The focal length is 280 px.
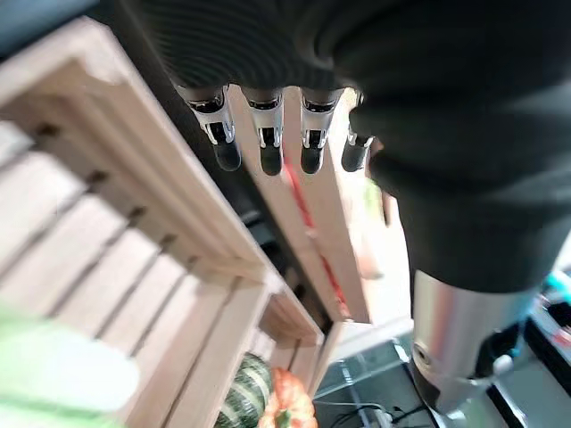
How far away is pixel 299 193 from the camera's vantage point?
0.44 m

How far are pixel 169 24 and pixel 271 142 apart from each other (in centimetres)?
9.0

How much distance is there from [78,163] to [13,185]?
74mm

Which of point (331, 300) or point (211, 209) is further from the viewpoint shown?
point (331, 300)

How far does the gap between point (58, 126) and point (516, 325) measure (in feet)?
1.54

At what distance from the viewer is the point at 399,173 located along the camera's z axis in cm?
6.2

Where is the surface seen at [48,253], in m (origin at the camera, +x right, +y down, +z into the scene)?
(-0.308, 0.027, 0.358)

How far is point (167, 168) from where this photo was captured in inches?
15.21

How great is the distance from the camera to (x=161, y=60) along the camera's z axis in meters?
0.07

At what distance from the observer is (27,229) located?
336mm

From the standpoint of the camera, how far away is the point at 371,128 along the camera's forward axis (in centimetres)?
6.5

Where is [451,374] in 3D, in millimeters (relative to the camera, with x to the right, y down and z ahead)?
(42, 38, 75)

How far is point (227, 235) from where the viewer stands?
498 mm

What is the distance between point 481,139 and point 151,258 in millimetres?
519

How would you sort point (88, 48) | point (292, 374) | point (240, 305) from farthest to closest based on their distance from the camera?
point (292, 374)
point (240, 305)
point (88, 48)

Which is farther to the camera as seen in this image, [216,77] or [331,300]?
[331,300]

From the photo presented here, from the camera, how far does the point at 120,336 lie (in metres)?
0.46

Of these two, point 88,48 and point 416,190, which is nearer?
point 416,190

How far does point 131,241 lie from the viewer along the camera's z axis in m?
0.45

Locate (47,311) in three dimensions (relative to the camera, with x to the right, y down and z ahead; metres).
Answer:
(-0.316, 0.103, 0.366)

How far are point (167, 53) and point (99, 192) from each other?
40.6cm

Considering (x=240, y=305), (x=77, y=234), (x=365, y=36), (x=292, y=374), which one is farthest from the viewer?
(x=292, y=374)

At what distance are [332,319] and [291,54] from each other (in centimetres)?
92.2
